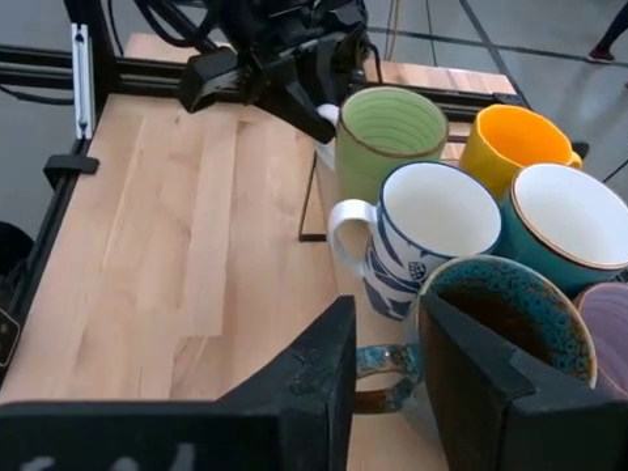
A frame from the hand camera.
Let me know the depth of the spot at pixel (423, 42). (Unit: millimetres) about 2865 millimetres
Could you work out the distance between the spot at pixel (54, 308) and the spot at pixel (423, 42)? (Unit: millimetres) about 2958 millimetres
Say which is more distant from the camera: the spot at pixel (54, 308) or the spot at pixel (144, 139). the spot at pixel (144, 139)
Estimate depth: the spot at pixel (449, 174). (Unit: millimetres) about 299 millimetres
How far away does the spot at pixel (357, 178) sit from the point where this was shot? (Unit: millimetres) about 347 millimetres
